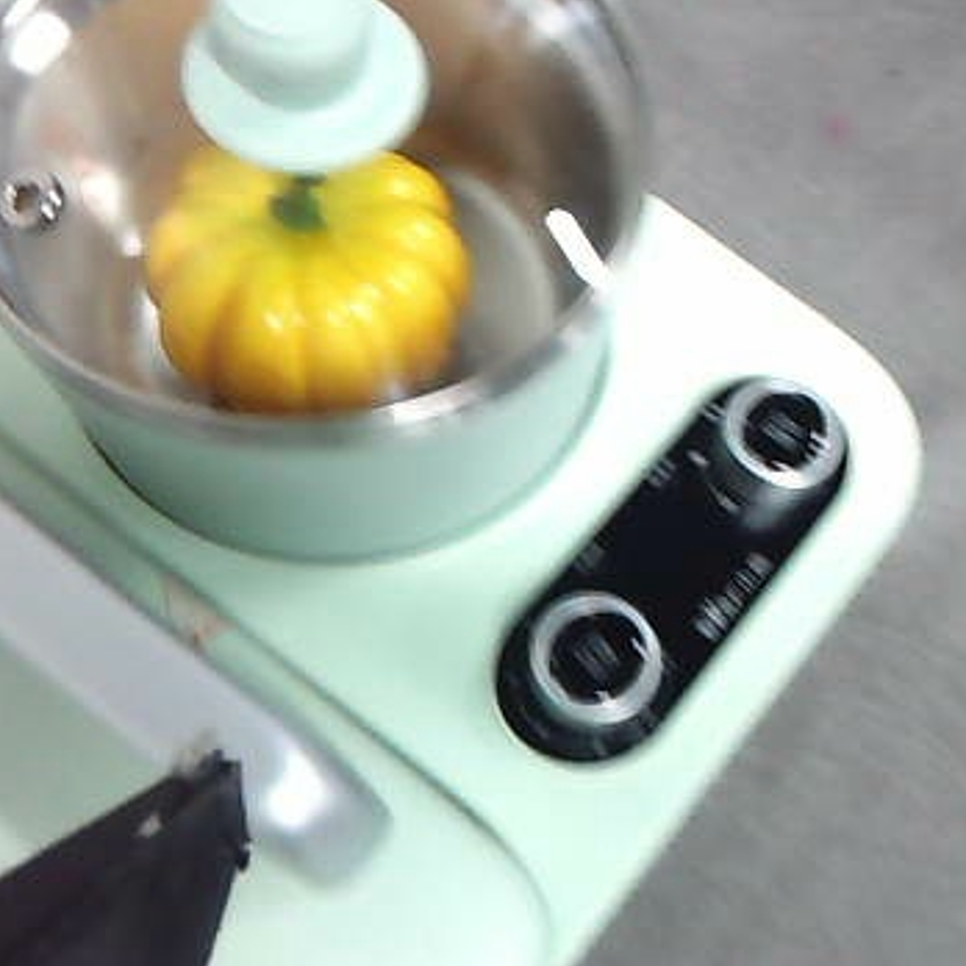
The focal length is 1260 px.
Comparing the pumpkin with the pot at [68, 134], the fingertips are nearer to the pumpkin.
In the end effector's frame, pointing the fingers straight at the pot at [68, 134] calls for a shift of 0.145 m left and 0.043 m up.
